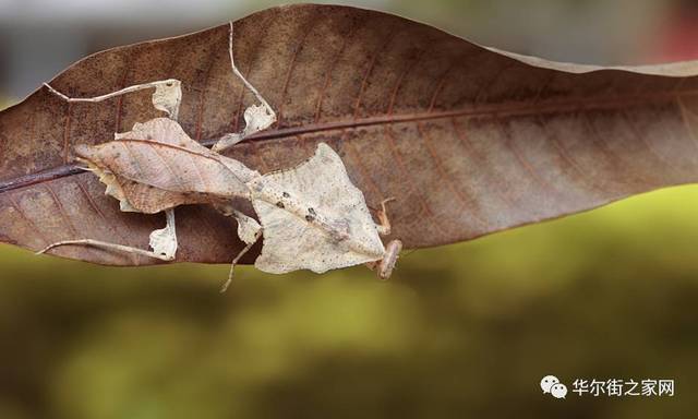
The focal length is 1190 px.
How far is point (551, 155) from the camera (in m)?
0.24
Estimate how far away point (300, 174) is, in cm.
22.4
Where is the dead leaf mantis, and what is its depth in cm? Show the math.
Position in the image: (209, 177)
Endpoints: (46, 85), (399, 246)
Apparent size = sqrt((399 - 46)^2 + (246 - 85)^2) = 388 px
True size: about 7.4 cm
Distance from the camera = focal length * true size / apparent size = 1190 * 7.4 / 388 = 22.7 cm
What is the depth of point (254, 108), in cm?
21.2
